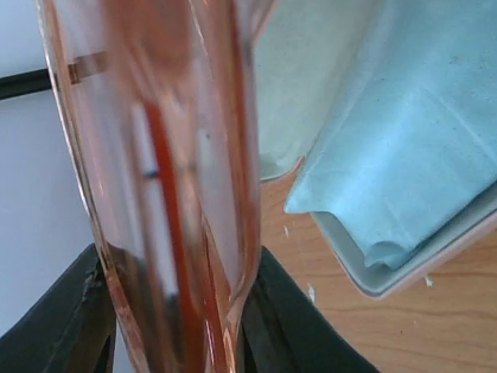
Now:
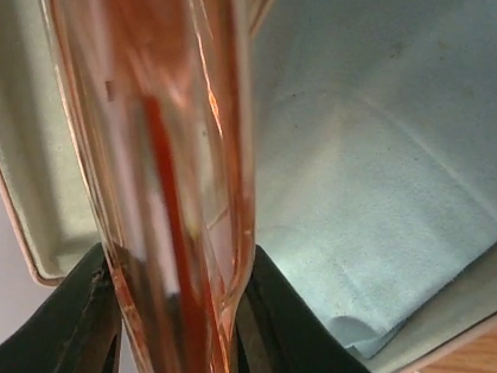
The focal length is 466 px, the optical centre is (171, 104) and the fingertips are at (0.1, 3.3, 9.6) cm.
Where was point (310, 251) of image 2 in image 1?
[363, 193]
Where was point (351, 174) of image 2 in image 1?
[407, 138]
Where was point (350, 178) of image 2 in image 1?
[405, 141]
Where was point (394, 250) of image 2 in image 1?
[429, 190]
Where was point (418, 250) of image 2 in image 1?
[445, 188]
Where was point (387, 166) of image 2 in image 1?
[432, 133]
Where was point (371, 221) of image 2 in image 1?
[416, 171]
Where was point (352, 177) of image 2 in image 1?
[407, 140]
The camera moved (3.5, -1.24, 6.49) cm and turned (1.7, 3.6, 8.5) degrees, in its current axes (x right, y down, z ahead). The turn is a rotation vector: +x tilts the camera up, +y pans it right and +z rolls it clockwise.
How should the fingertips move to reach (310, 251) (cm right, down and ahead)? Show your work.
Same point in image 1: (363, 193)
Lens distortion: small
Without the rotation = (363, 193) rotated by (-1.7, -3.6, -8.5) degrees = (342, 178)
Shift in y = 178 - 251 = -73 px
Pixels from centre = 178 - 104 = 74 px
Depth = (focal length * move down - pixels from centre * move ahead) / shift = (466 * (-1.24) - 74 * 6.49) / (-73) = (-577.84 - 480.26) / (-73) = -1058.1 / (-73) = 14.5 cm
Right of the camera = (x - centre x) * depth / focal length = (310 - 171) * 14.5 / 466 = 4.3 cm
Down from the camera = (y - centre y) * depth / focal length = (251 - 104) * 14.5 / 466 = 4.6 cm
Offset = (right, down, depth) - fingertips = (4.3, 4.6, 14.5) - (0.1, 3.3, 9.6) = (4.2, 1.3, 4.9) cm
Between the fingers? no
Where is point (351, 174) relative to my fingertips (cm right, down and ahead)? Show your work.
Same point in image 1: (407, 138)
Lens distortion: small
Without the rotation = (407, 138) rotated by (-1.7, -3.6, -8.5) degrees = (375, 118)
Shift in y = 118 - 174 = -56 px
Pixels from centre = 118 - 104 = 14 px
Depth = (focal length * move down - pixels from centre * move ahead) / shift = (466 * (-1.24) - 14 * 6.49) / (-56) = (-577.84 - 90.86) / (-56) = -668.7 / (-56) = 11.9 cm
Right of the camera = (x - centre x) * depth / focal length = (351 - 171) * 11.9 / 466 = 4.6 cm
Down from the camera = (y - centre y) * depth / focal length = (174 - 104) * 11.9 / 466 = 1.8 cm
Offset = (right, down, depth) - fingertips = (4.6, 1.8, 11.9) - (0.1, 3.3, 9.6) = (4.5, -1.5, 2.3) cm
Between the fingers? no
